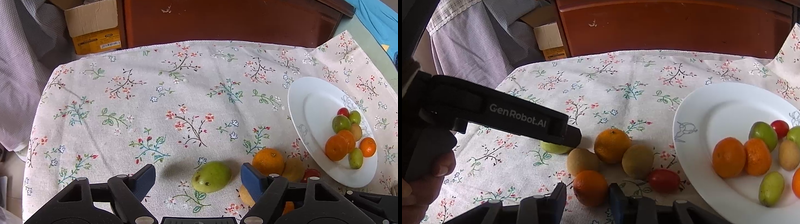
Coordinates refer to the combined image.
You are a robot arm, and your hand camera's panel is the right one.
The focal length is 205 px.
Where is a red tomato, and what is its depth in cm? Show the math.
Pixel: (663, 180)
Edge pixels: (663, 168), (663, 194)
Size in the image = 194 − 168 = 26 px
Real size ≈ 2.0 cm
Depth = focal length × real size / size in the image = 205 × 2.0 / 26 = 15.8 cm
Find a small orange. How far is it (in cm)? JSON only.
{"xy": [590, 187], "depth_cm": 13.5}
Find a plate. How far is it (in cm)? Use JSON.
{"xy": [726, 108], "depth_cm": 20.0}
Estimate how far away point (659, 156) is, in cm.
18.8
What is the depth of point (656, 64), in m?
0.290
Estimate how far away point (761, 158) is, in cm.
12.1
